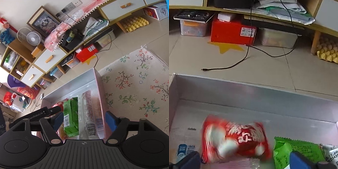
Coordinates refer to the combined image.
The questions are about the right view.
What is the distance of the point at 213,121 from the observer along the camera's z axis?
181mm

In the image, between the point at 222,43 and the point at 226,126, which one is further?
the point at 222,43

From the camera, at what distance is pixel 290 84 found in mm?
823

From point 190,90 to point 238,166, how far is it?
106mm

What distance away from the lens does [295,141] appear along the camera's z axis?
0.183 meters

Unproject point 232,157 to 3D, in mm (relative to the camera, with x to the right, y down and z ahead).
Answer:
(-20, 70, 167)

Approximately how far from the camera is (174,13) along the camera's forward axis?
85.7cm

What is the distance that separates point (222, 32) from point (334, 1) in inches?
22.98

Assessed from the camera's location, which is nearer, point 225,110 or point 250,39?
point 225,110

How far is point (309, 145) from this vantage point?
0.575ft

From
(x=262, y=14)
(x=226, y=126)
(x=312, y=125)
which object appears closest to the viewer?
(x=226, y=126)

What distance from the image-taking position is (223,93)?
219 mm

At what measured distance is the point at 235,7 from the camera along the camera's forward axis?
80.2cm

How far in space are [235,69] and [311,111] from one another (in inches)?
23.43

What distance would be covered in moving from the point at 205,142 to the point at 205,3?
2.553 ft

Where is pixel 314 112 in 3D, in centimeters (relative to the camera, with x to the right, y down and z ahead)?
(8.8, 3.8, 24.9)

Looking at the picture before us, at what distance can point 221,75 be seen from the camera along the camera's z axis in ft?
2.522

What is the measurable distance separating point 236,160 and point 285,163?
0.160 ft

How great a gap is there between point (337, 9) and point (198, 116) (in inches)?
35.11

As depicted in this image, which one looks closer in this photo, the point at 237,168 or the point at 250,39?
the point at 237,168

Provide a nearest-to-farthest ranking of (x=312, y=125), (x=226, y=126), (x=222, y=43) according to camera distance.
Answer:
(x=226, y=126) → (x=312, y=125) → (x=222, y=43)

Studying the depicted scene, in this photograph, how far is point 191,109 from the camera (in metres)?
0.218

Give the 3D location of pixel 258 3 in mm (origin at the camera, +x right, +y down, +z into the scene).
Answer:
(30, -400, 832)
